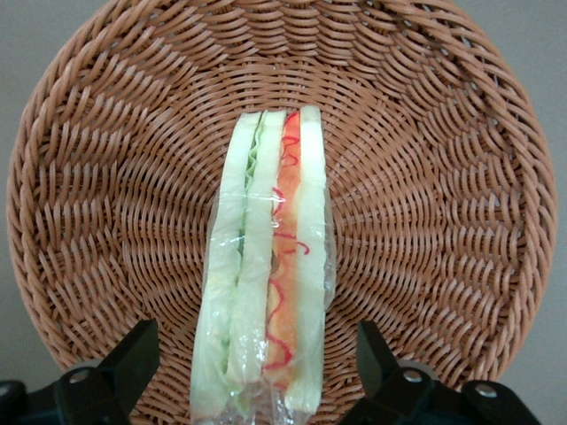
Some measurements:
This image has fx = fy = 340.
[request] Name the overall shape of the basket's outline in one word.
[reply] Round
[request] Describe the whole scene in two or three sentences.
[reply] A plastic-wrapped sandwich with white bread and green and orange-red fillings lies in a round, brown woven basket. The basket sits on a plain grey surface. Two black gripper fingers reach in from the bottom corners of the view.
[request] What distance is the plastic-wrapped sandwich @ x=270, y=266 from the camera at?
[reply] 13.8 centimetres
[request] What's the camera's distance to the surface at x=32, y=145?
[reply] 17.6 centimetres
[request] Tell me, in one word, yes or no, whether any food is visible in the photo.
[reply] Yes
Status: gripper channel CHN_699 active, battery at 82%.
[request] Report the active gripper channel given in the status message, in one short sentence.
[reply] The active gripper channel is CHN_699.
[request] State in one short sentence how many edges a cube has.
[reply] A cube has 12 edges.
